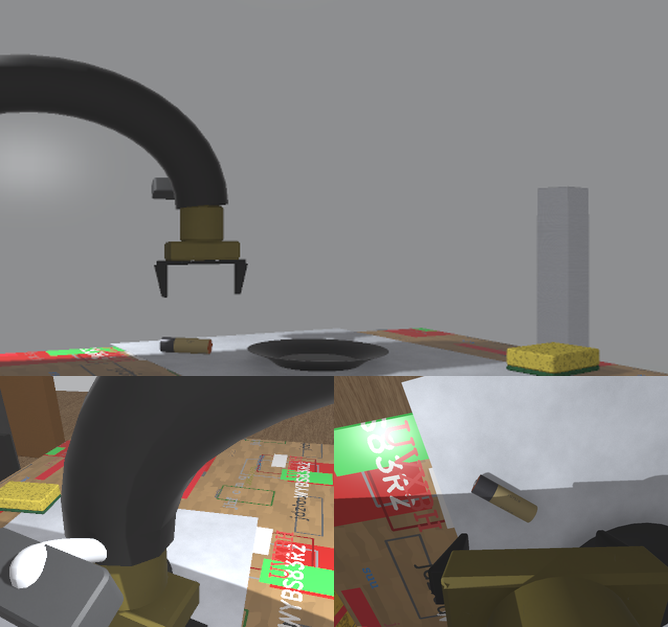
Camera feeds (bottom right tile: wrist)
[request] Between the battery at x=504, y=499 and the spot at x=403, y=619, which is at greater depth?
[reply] The spot at x=403, y=619.
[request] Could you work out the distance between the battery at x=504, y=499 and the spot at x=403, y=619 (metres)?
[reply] 0.234 metres.
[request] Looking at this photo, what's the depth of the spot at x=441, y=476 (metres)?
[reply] 0.227 metres.
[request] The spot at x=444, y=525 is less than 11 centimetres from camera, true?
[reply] No.
